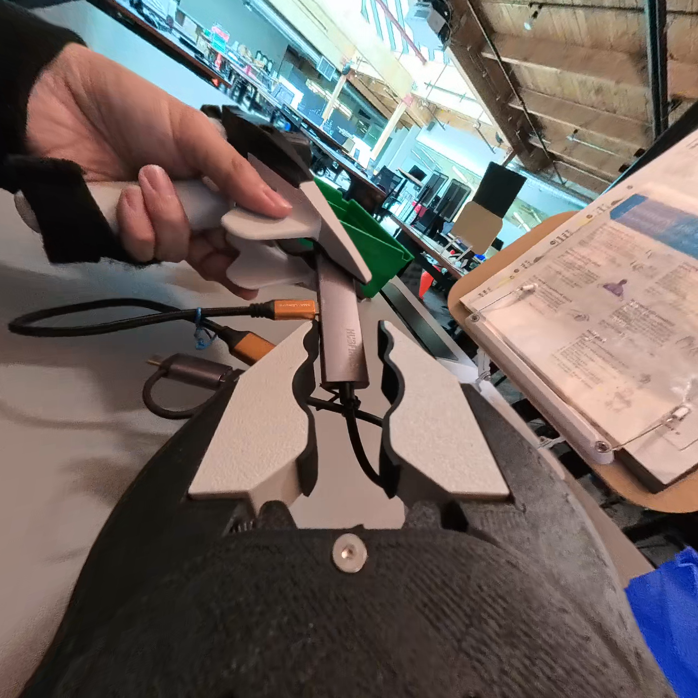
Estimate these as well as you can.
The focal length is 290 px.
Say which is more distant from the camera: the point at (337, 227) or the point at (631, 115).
the point at (631, 115)

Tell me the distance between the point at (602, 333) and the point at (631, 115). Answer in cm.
640.7 centimeters

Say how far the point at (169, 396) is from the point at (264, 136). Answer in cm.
16.3 centimeters

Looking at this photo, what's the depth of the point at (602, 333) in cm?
34.1 centimeters

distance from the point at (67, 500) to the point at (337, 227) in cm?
17.8 centimeters

